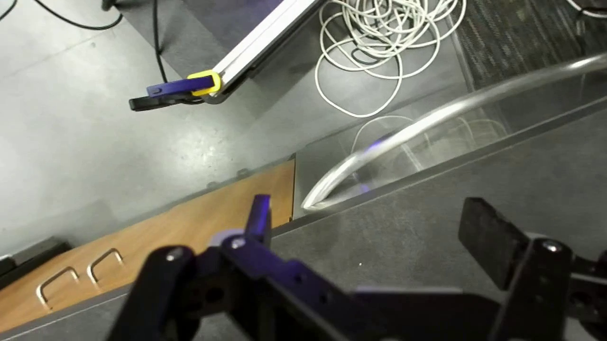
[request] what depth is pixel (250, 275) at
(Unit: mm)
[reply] 96 millimeters or so.
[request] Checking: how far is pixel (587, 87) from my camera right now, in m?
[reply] I'd say 0.482 meters.
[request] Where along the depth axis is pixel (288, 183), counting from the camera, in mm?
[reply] That's 857 millimeters.
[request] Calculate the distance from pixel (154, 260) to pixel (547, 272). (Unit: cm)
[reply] About 11.1 centimeters, straight-line.
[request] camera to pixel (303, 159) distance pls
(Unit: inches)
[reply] I'd estimate 42.3 inches.
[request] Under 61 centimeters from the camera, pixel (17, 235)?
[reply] No.
